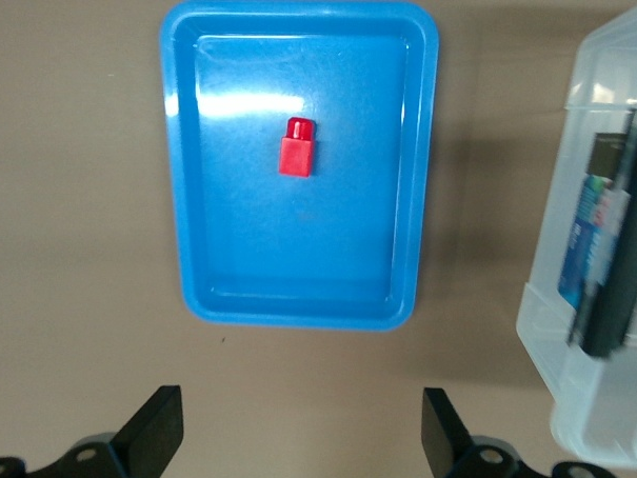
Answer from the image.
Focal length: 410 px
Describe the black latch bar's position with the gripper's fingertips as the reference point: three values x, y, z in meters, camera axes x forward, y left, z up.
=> (0.123, -0.217, 0.058)
